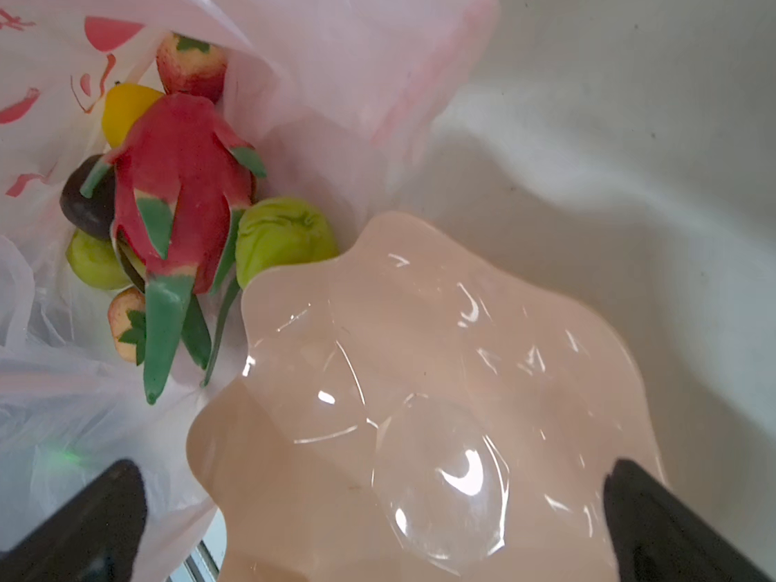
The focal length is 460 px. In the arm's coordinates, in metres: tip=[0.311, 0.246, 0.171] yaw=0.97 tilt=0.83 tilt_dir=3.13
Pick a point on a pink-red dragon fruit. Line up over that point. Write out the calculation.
Pink-red dragon fruit: at (175, 155)
Spot straight below the gripper: (534, 389)
Error right in the picture: about -0.199 m
Error up in the picture: about 0.130 m
Picture right, in the arm's axes = (cos(yaw), sin(yaw)) = (cos(0.97), sin(0.97)) = (0.565, 0.825)
Picture up, in the arm's axes = (-sin(yaw), cos(yaw)) = (-0.825, 0.565)
Move = error right * picture right + error up * picture up = -0.199 * (0.565, 0.825) + 0.130 * (-0.825, 0.565) = (-0.220, -0.091) m
New position = tip + move = (0.311, 0.246) + (-0.220, -0.091) = (0.091, 0.155) m
Length of the move = sqrt((-0.220)^2 + (-0.091)^2) = 0.238 m
Lined up already (within 0.02 m)? 0.238 >= 0.02, so no
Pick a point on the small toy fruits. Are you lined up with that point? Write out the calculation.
Small toy fruits: at (197, 219)
Spot straight below the gripper: (534, 389)
Error right in the picture: about -0.194 m
Error up in the picture: about 0.092 m
Picture right, in the arm's axes = (cos(yaw), sin(yaw)) = (cos(0.97), sin(0.97)) = (0.565, 0.825)
Picture up, in the arm's axes = (-sin(yaw), cos(yaw)) = (-0.825, 0.565)
Move = error right * picture right + error up * picture up = -0.194 * (0.565, 0.825) + 0.092 * (-0.825, 0.565) = (-0.186, -0.108) m
New position = tip + move = (0.311, 0.246) + (-0.186, -0.108) = (0.125, 0.138) m
Length of the move = sqrt((-0.186)^2 + (-0.108)^2) = 0.215 m
Lined up (within 0.02 m)? 0.215 >= 0.02, so no
